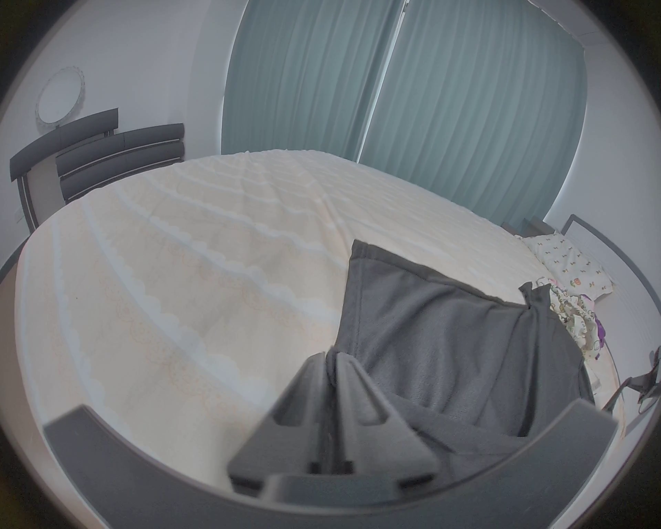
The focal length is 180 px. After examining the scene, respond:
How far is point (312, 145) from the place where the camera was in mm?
1390

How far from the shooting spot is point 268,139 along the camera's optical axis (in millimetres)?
1463

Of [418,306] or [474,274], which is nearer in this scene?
[418,306]

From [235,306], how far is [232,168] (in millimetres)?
450

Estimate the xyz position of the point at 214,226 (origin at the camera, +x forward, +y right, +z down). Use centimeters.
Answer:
(20.1, -14.8, -4.8)

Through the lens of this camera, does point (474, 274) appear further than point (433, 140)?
No

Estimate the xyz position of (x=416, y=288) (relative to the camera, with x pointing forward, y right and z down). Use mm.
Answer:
(178, 92, 26)

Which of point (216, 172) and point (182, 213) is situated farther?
point (216, 172)

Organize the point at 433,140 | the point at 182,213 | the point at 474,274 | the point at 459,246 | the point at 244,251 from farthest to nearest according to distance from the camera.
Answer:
the point at 433,140
the point at 459,246
the point at 474,274
the point at 182,213
the point at 244,251

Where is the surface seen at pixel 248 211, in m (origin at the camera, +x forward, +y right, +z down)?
(0.247, -0.122, -0.079)

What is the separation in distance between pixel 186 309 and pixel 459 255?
1.421 ft

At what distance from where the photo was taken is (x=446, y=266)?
261 millimetres

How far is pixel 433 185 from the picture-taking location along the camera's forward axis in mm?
1249

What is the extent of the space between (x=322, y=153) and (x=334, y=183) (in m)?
0.76

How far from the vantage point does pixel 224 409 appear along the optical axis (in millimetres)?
75

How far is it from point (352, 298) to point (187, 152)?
2.20 metres

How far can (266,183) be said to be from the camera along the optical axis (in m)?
0.35

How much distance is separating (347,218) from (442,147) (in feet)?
4.56

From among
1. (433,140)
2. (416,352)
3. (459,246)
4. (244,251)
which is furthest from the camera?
(433,140)

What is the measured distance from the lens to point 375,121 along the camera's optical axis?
112.6 cm

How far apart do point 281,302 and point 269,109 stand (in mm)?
1931

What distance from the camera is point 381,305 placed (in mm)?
149

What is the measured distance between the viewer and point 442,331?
0.464 ft
